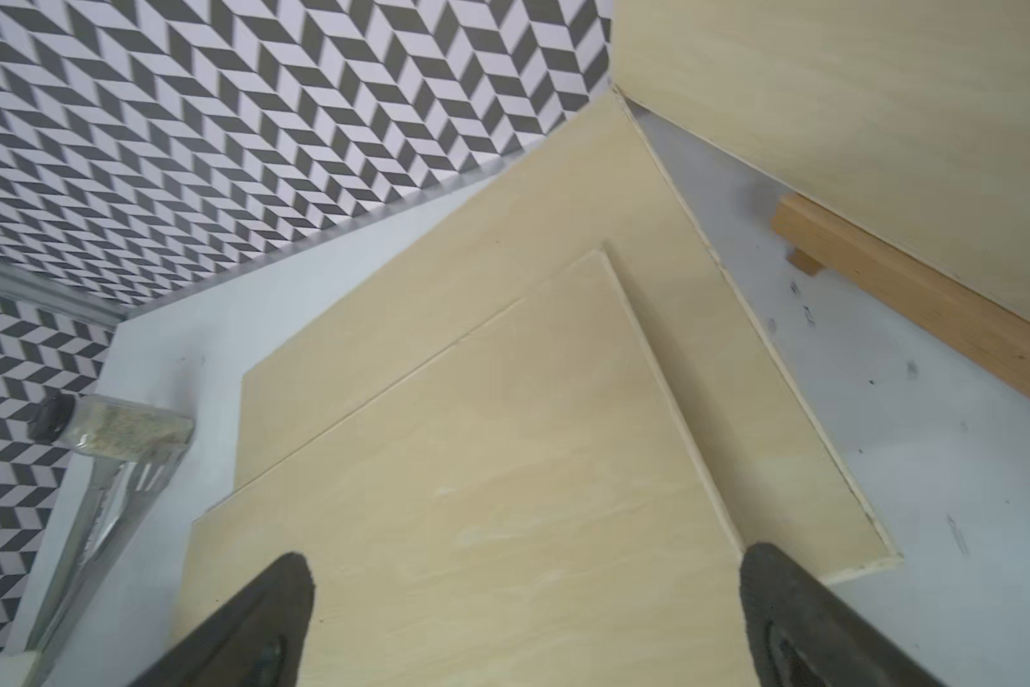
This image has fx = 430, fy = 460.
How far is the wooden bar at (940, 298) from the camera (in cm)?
18.4
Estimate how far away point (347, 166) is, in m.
0.470
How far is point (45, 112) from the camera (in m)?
0.410
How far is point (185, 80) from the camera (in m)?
0.384
